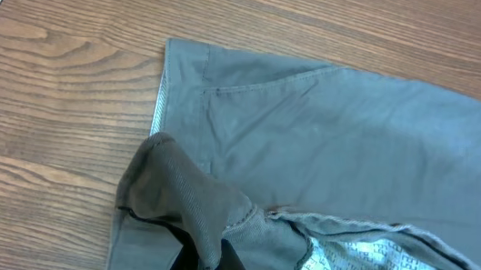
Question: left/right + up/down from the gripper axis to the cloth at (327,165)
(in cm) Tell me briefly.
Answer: Go 11.8 centimeters right and 7.5 centimeters down.

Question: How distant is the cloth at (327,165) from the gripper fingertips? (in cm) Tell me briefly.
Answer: The gap is 23.3 centimeters.

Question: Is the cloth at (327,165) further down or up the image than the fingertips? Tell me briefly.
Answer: In the image, the cloth at (327,165) appears further up.

